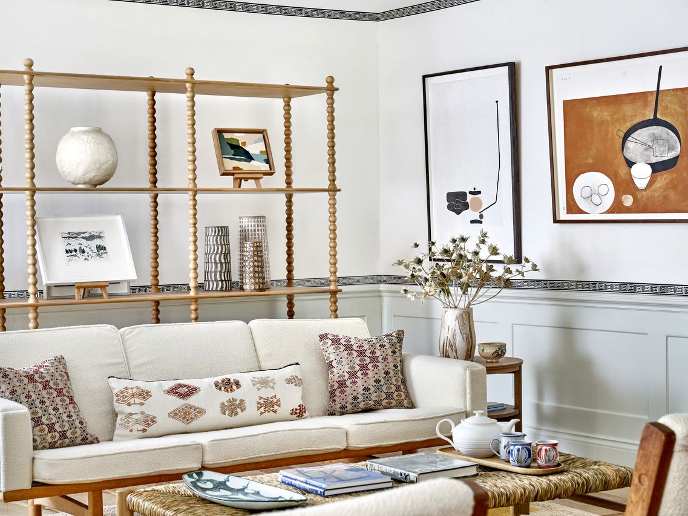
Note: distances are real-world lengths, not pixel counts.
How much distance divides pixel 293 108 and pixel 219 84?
2.64 ft

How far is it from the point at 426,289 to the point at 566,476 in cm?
195

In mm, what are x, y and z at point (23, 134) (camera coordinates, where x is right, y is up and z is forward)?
(-1639, 631, 4578)

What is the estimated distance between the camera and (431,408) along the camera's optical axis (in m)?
4.08

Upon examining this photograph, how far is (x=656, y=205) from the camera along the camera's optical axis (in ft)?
14.0

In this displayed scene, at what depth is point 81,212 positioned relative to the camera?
4.72m

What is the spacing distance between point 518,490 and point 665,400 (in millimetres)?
1916

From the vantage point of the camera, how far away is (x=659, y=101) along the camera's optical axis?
4.22 metres

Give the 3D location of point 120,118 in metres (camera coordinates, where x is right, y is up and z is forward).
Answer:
(-1.21, 0.76, 4.84)

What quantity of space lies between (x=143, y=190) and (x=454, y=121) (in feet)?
6.08

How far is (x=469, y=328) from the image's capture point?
4.50 m

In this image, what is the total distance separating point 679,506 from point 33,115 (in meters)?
3.94

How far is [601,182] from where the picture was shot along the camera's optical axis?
448cm

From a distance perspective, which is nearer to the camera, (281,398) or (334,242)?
(281,398)

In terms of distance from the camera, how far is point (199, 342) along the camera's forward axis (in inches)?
160

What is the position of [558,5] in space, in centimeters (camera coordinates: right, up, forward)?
(112, 133, 466)

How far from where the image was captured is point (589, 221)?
14.9 feet

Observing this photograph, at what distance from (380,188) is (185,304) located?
1.50 metres

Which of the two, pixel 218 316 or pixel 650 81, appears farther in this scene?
pixel 218 316

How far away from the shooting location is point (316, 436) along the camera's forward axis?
3736mm

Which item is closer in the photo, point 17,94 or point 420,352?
point 17,94
